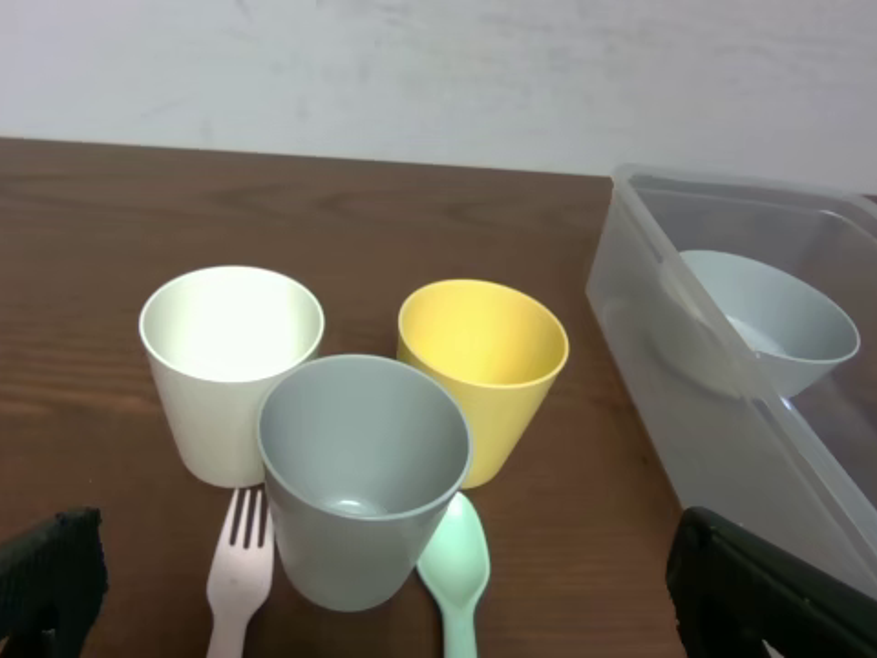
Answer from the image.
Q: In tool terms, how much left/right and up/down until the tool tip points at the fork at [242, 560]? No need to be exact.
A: About 58 mm to the left and 126 mm down.
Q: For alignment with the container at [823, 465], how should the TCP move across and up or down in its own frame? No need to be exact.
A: The sideways and vertical offset from the gripper's axis to the container at [823, 465] is 157 mm to the right and 62 mm down.
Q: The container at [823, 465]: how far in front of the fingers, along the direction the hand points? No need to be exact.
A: Looks like 95 mm.
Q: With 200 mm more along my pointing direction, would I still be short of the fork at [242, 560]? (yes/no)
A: no
